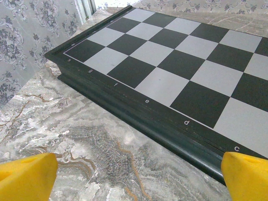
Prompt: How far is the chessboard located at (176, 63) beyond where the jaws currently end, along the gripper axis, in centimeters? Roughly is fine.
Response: Approximately 12 cm

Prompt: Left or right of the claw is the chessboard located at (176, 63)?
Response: Right

